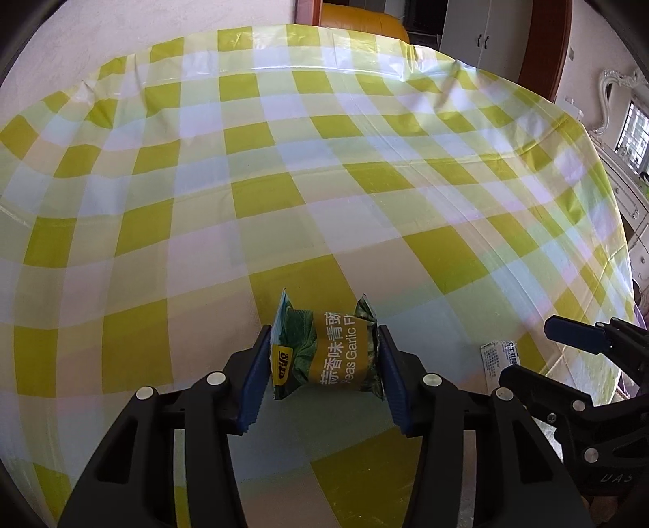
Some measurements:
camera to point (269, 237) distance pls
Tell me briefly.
That's 6.8 inches.
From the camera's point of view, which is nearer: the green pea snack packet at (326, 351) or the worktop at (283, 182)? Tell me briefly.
The green pea snack packet.
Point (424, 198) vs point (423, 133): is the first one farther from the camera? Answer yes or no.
No.
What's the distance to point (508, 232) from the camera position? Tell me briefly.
Maybe 8.1 inches.
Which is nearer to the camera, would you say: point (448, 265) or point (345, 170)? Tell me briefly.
point (448, 265)
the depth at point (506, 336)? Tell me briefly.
Looks like 5.3 inches.
